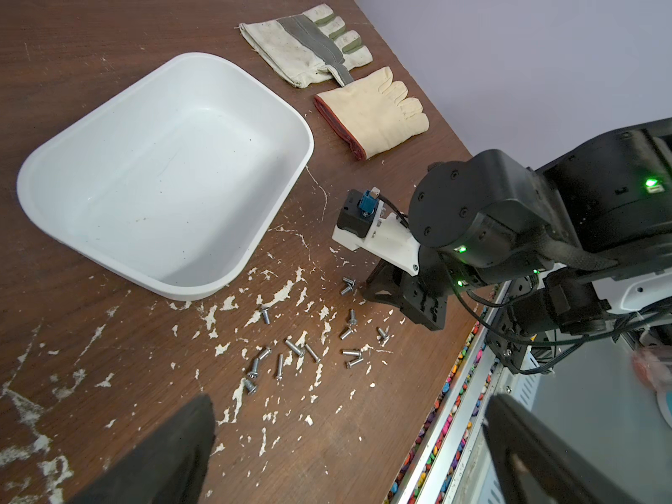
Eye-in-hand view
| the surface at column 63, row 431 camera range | 20.9 centimeters. |
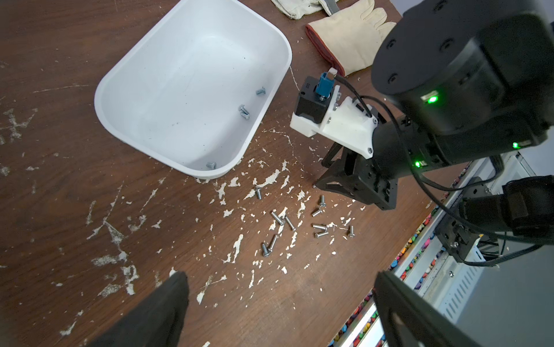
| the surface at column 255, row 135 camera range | 30.7 centimeters. |
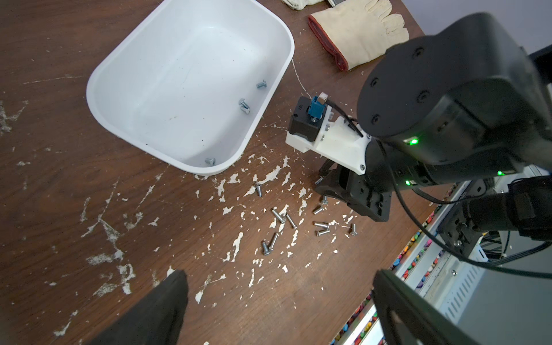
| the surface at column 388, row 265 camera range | 31.0 centimeters. |
